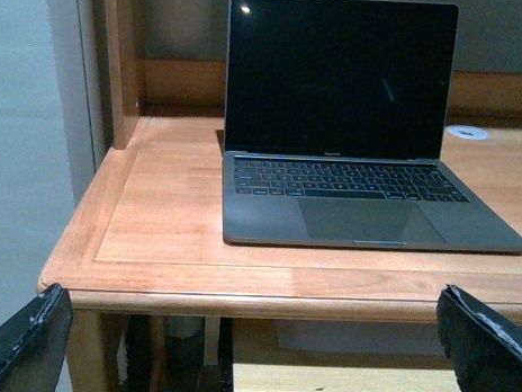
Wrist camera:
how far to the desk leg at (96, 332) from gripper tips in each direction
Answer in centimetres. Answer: left: 11.8, then down: 23.1, then forward: 21.9
